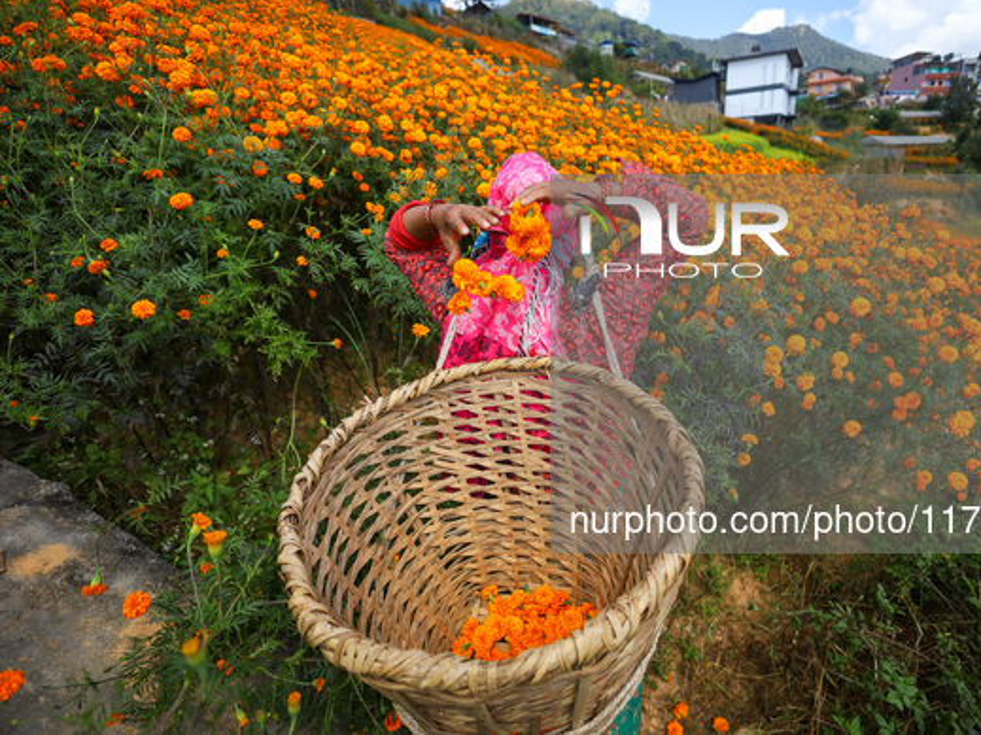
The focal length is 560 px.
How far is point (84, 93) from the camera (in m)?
1.420
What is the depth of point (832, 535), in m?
1.457
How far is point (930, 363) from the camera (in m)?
1.285
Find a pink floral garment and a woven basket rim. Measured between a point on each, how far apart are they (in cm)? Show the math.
Pink floral garment: at (509, 316), depth ≈ 119.4 cm
Woven basket rim: at (528, 660), depth ≈ 63.2 cm
Gap in the image plane ≈ 44.4 cm
Depth gap = 119.4 - 63.2 = 56.2 cm
Distance = √(gap in the image plane² + depth gap²) = √(44.4² + 56.2²) = 71.6 cm
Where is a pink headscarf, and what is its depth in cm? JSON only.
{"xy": [535, 276], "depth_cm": 114.6}
